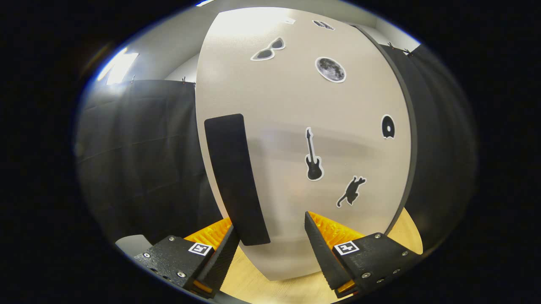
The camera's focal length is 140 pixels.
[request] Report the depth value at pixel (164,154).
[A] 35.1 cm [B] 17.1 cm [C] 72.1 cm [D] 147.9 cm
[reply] C
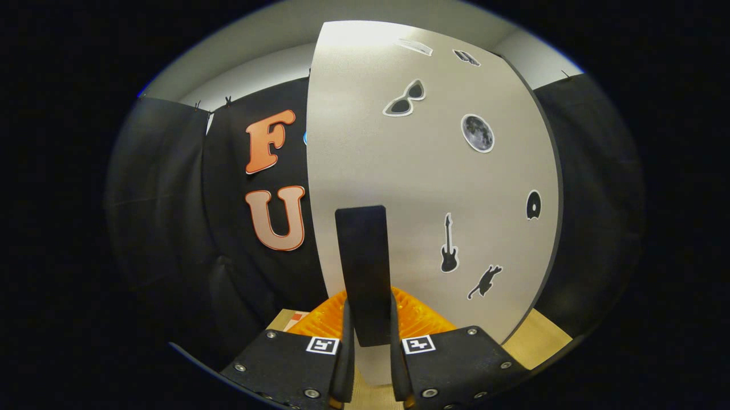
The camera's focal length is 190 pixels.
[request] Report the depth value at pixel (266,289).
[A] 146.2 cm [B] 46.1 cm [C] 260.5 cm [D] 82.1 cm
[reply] D
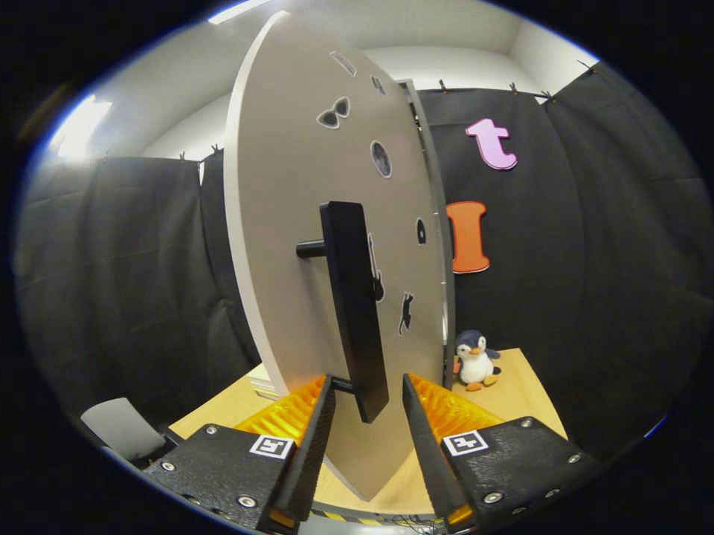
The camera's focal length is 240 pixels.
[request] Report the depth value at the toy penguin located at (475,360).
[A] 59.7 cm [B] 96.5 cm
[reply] A
